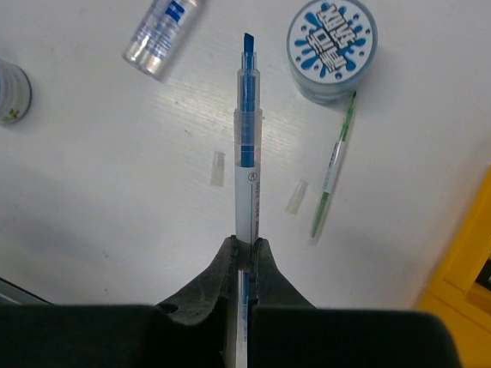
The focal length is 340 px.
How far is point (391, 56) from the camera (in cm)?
29.5
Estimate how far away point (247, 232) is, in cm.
13.5
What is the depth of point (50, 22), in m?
0.341
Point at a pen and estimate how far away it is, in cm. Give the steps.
Pixel: (337, 156)
Endpoints: (313, 242), (356, 92)
Size in the image = √((356 − 313)² + (242 − 92)²) = 156 px
True size ≈ 14.3 cm
Depth = focal length × true size / size in the image = 340 × 14.3 / 156 = 31.2 cm
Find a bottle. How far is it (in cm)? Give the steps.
Pixel: (4, 85)
Endpoints: (5, 61), (5, 123)
Size in the image = 123 − 61 = 62 px
True size ≈ 6.2 cm
Depth = focal length × true size / size in the image = 340 × 6.2 / 62 = 34.0 cm
